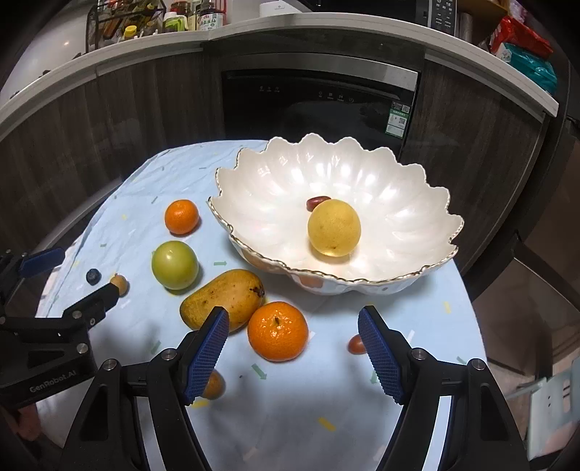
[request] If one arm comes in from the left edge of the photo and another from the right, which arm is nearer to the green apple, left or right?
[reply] Left.
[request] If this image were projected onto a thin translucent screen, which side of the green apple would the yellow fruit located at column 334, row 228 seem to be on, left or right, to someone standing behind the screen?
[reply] Left.
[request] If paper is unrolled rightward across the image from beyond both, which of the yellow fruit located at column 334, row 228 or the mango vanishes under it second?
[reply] The yellow fruit.
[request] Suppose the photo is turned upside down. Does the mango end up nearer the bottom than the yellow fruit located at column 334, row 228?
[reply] No.
